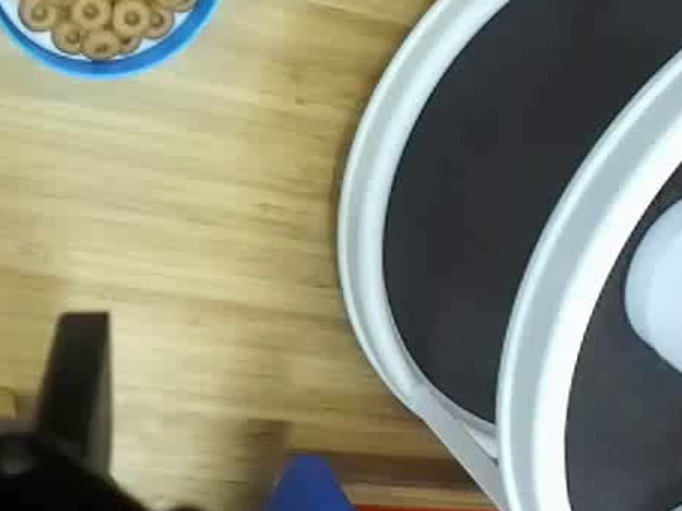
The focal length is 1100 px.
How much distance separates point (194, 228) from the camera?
20.42 inches

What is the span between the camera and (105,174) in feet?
1.614

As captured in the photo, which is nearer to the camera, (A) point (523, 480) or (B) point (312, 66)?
(A) point (523, 480)

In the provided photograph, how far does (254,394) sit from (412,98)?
174 millimetres

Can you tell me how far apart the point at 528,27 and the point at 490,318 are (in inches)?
5.13

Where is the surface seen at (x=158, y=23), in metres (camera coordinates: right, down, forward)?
(-0.075, -0.095, 0.443)

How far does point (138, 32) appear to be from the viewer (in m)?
0.437

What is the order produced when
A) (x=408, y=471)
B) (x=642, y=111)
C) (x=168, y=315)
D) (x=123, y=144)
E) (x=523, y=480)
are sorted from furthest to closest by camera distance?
(x=408, y=471)
(x=168, y=315)
(x=123, y=144)
(x=523, y=480)
(x=642, y=111)

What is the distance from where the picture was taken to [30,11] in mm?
419

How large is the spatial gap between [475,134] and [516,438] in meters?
0.145

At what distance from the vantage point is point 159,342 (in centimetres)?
53.6

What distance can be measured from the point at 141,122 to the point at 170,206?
4.4 centimetres

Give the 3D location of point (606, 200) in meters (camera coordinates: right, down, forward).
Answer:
(0.087, -0.019, 0.378)

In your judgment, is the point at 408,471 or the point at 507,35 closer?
the point at 507,35

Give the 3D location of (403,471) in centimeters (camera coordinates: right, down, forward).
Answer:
(3.3, 12.0, 62.4)

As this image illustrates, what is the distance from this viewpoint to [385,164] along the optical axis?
20.54 inches

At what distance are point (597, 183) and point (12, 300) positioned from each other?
270mm

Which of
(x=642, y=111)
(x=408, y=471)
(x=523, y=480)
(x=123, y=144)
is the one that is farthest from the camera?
(x=408, y=471)

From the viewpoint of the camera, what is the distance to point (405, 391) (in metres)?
0.560

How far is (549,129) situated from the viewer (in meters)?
0.458

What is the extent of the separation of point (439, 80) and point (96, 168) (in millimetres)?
162

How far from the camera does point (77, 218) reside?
0.495 m

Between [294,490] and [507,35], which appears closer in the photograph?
[507,35]
